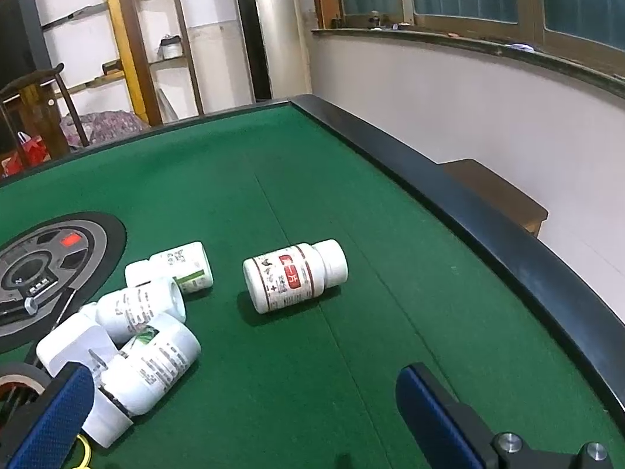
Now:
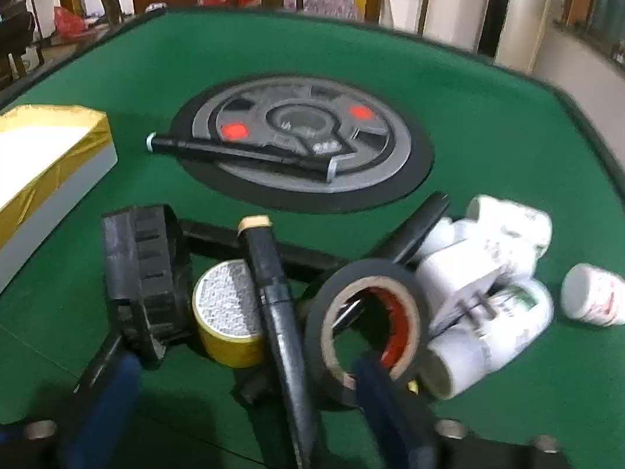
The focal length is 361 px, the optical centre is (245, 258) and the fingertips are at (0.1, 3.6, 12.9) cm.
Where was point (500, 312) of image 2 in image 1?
[113, 359]
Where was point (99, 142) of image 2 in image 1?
out of view
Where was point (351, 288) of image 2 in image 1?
out of view
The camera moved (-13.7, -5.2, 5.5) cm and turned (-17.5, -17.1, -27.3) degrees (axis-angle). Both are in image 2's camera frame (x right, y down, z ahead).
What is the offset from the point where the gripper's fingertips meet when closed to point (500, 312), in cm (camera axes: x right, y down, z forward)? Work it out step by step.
Match in image 1: (113, 359)
Lens distortion: too large to triangulate
Estimated depth ≈ 13.8 cm
Right of the camera ≈ 12.0 cm
Down from the camera ≈ 2.6 cm
From the fingertips = (right, down, depth) - fingertips = (12.0, 2.6, 13.8) - (0.1, 3.6, 12.9) = (11.9, -1.0, 0.9) cm
Between the fingers? no
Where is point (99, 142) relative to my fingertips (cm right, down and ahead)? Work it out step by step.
Match in image 1: out of view, so can't triangulate
Estimated depth ≈ 23.7 cm
Right of the camera ≈ -10.6 cm
Down from the camera ≈ -8.4 cm
From the fingertips = (right, down, depth) - fingertips = (-10.6, -8.4, 23.7) - (0.1, 3.6, 12.9) = (-10.7, -12.0, 10.8) cm
Between the fingers? no
